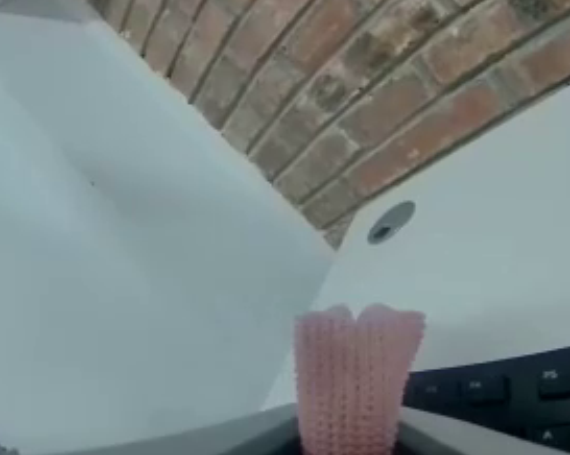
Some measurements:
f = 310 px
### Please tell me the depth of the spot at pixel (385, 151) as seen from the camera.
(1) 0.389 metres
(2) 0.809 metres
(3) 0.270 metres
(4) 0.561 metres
1

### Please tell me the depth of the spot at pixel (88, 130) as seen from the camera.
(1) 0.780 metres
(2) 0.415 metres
2

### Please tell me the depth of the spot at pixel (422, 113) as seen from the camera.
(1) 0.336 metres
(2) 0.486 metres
1

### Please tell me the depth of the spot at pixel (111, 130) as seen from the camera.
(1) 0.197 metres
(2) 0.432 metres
2

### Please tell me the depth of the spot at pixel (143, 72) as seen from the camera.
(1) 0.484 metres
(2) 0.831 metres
1

